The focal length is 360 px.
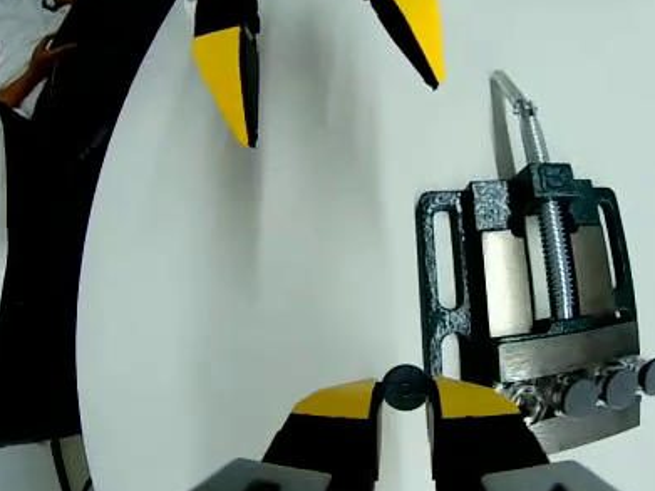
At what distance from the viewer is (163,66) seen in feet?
0.950

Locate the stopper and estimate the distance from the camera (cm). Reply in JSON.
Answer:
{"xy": [402, 389], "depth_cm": 12.4}

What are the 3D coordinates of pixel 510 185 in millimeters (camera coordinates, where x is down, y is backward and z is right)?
(-33, -176, 101)

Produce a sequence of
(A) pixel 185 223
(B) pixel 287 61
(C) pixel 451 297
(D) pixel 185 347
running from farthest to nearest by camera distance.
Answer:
1. (B) pixel 287 61
2. (A) pixel 185 223
3. (D) pixel 185 347
4. (C) pixel 451 297

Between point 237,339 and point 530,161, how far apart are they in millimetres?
201

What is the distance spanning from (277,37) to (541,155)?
235 millimetres

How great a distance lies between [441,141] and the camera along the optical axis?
215mm

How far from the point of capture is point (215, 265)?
223mm

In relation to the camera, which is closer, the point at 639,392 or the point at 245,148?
the point at 639,392

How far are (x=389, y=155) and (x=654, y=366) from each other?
19.6cm

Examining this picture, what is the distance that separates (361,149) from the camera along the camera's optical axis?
0.735ft

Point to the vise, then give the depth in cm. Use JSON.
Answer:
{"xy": [448, 285], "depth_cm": 19.2}

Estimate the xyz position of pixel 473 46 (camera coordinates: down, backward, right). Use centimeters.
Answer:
(-15.9, -23.2, 11.0)

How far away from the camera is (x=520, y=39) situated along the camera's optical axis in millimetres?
226

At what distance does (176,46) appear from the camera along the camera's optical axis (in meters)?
0.294

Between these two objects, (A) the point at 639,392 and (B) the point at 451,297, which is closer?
(A) the point at 639,392

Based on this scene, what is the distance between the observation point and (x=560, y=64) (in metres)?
0.214

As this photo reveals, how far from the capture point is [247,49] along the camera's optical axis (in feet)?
0.404

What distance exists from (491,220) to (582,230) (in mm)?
55
